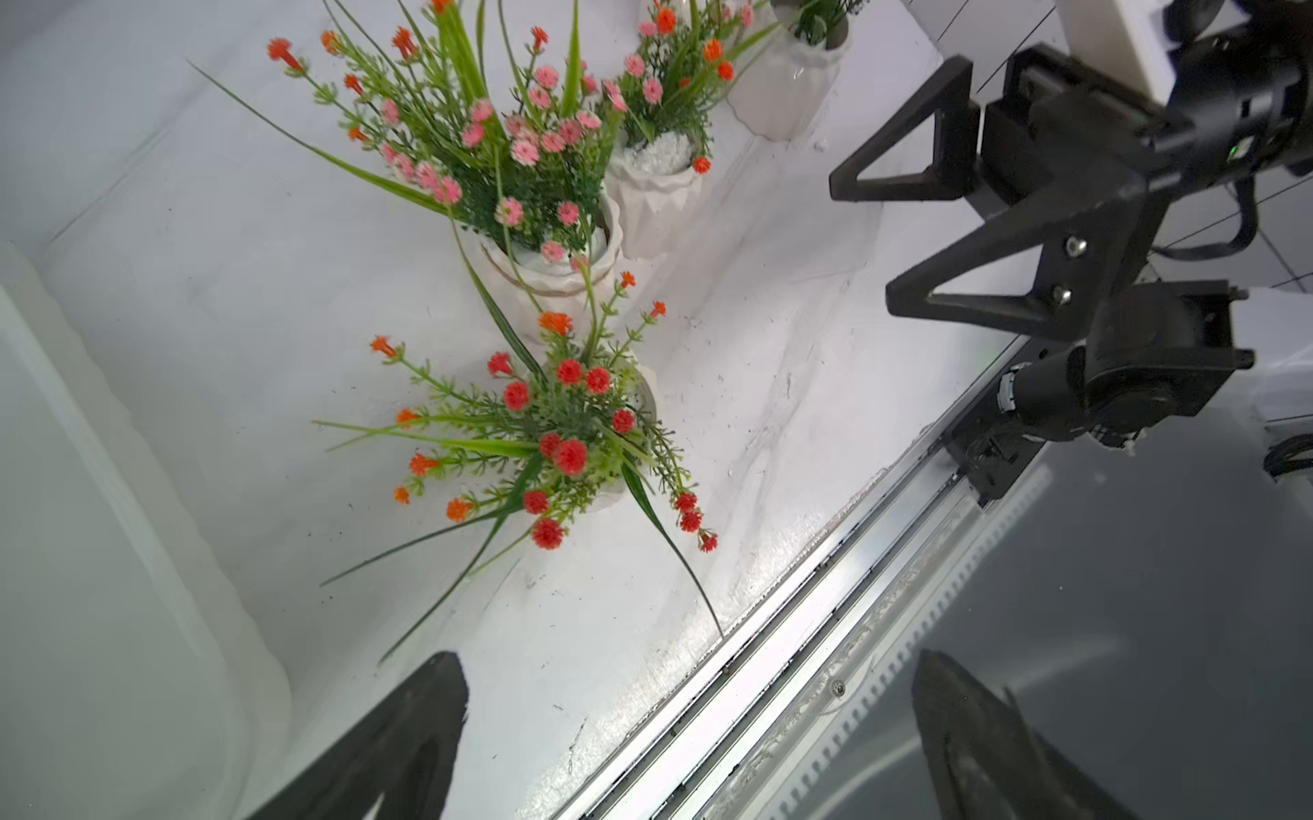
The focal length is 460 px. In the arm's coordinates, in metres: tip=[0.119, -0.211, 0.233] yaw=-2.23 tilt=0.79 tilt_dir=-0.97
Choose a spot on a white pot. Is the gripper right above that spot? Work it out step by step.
White pot: pixel (781, 89)
Spot straight below the gripper: (581, 589)
Offset right in the picture ≈ 0.143 m
Offset up in the picture ≈ 0.376 m
Picture right, in the arm's axes = (cos(yaw), sin(yaw)) = (cos(-2.23), sin(-2.23)) = (-0.612, -0.790)
Picture up, in the arm's axes = (-sin(yaw), cos(yaw)) = (0.790, -0.612)
Move = offset right × picture right + offset up × picture up = 0.143 × (-0.612, -0.790) + 0.376 × (0.790, -0.612) = (0.210, -0.343) m
New position = tip + move = (0.119, -0.211) + (0.210, -0.343) = (0.329, -0.554) m
Distance to move = √(0.210² + (-0.343)²) = 0.402 m
Lined up (within 0.02 m)? 0.402 ≥ 0.02, so no
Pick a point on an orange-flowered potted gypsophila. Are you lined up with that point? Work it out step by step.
Orange-flowered potted gypsophila: pixel (576, 456)
Spot straight below the gripper: (581, 589)
Offset right in the picture ≈ -0.020 m
Offset up in the picture ≈ 0.050 m
Picture right, in the arm's axes = (cos(yaw), sin(yaw)) = (cos(-2.23), sin(-2.23)) = (-0.612, -0.790)
Picture up, in the arm's axes = (-sin(yaw), cos(yaw)) = (0.790, -0.612)
Move = offset right × picture right + offset up × picture up = -0.020 × (-0.612, -0.790) + 0.050 × (0.790, -0.612) = (0.052, -0.015) m
New position = tip + move = (0.119, -0.211) + (0.052, -0.015) = (0.171, -0.226) m
Distance to move = √(0.052² + (-0.015)²) = 0.054 m
Lined up (within 0.02 m)? 0.054 ≥ 0.02, so no
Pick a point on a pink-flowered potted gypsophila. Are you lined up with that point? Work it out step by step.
Pink-flowered potted gypsophila: pixel (508, 169)
Spot straight below the gripper: (581, 589)
Offset right in the picture ≈ -0.054 m
Offset up in the picture ≈ 0.174 m
Picture right, in the arm's axes = (cos(yaw), sin(yaw)) = (cos(-2.23), sin(-2.23)) = (-0.612, -0.790)
Picture up, in the arm's axes = (-sin(yaw), cos(yaw)) = (0.790, -0.612)
Move = offset right × picture right + offset up × picture up = -0.054 × (-0.612, -0.790) + 0.174 × (0.790, -0.612) = (0.171, -0.064) m
New position = tip + move = (0.119, -0.211) + (0.171, -0.064) = (0.290, -0.275) m
Distance to move = √(0.171² + (-0.064)²) = 0.183 m
Lined up (within 0.02 m)? 0.183 ≥ 0.02, so no
